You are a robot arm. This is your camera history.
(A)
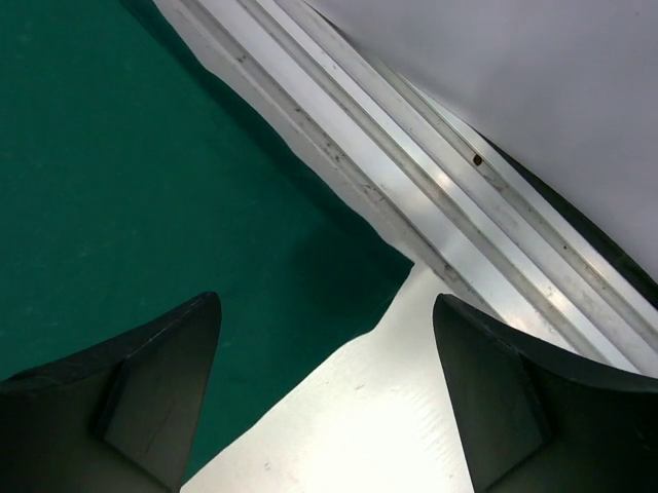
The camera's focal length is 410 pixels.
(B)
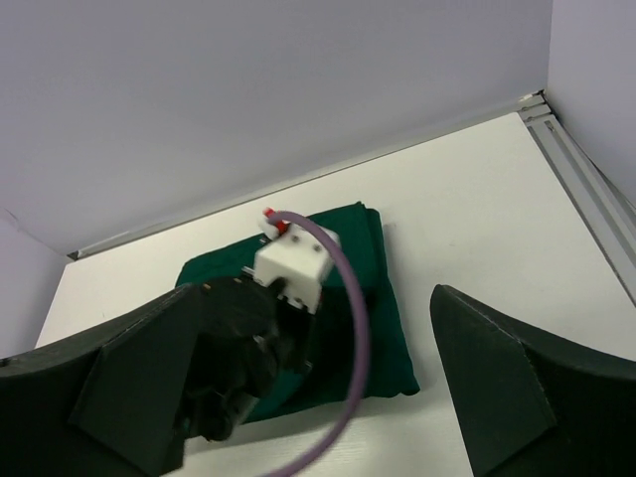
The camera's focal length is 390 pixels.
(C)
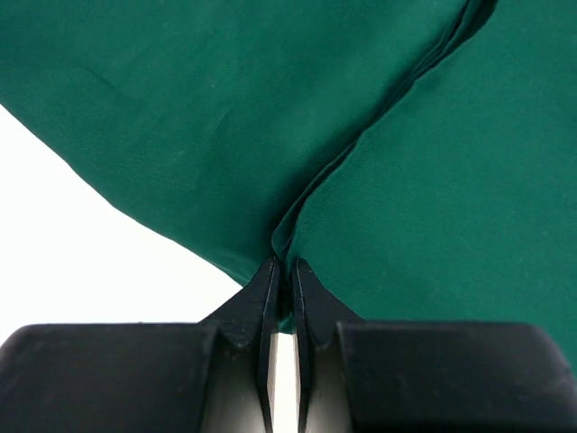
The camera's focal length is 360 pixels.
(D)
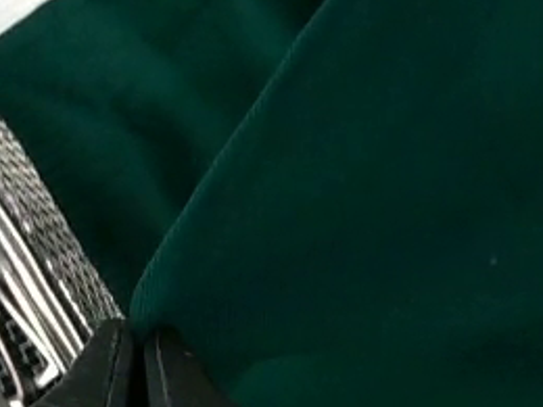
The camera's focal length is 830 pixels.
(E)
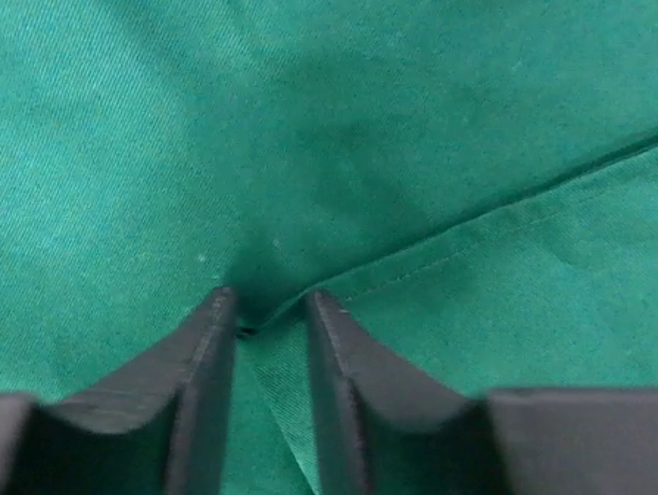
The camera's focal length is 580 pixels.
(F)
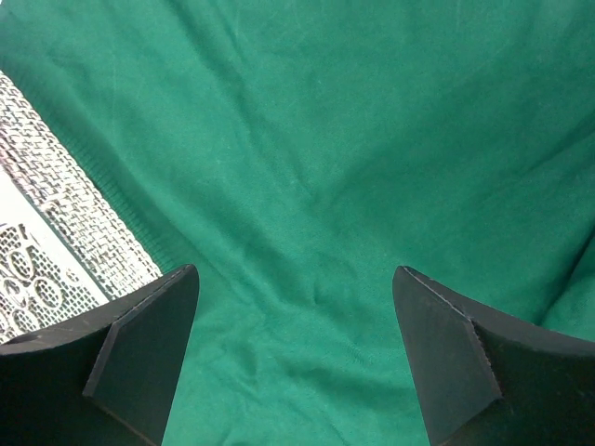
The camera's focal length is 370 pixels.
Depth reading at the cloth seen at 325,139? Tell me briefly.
Close to 8.9 inches.
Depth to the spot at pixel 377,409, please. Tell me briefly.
10.3 inches, roughly.
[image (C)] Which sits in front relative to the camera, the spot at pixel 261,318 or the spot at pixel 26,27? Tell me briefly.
The spot at pixel 261,318 is closer.
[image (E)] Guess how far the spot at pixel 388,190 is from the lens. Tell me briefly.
The camera is 5.7 inches from the spot at pixel 388,190.
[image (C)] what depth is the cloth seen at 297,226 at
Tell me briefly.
7.0 inches.
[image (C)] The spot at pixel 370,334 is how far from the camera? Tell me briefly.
Roughly 1.3 inches.
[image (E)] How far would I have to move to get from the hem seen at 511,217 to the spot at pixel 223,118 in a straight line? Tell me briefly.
About 3.0 inches.
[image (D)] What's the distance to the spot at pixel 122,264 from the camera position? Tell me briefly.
The spot at pixel 122,264 sits about 11.7 inches away.
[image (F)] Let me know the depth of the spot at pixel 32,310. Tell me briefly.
The depth is 12.3 inches.
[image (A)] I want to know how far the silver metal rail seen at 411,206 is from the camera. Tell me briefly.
I'd estimate 10.2 inches.
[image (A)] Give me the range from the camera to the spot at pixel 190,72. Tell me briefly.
Roughly 8.1 inches.
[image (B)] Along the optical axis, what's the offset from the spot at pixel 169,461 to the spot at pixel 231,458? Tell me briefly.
Roughly 12.5 inches farther from the camera.
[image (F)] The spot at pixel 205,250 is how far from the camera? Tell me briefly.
Approximately 10.3 inches.
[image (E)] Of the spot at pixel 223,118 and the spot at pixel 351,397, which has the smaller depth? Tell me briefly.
Pretty sure it's the spot at pixel 351,397.
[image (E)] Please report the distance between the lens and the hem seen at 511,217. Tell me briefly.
Roughly 6.0 inches.
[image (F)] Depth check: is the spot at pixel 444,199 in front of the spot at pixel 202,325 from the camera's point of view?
yes
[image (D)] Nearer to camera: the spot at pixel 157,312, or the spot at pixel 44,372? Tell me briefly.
That's the spot at pixel 157,312.
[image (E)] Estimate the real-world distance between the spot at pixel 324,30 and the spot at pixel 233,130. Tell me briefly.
~1.2 inches
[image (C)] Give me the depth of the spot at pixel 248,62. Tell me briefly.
That's 6.5 inches.
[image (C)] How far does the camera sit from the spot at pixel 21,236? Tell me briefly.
Somewhere near 7.7 inches.
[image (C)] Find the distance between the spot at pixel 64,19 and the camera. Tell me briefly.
Maybe 6.1 inches.
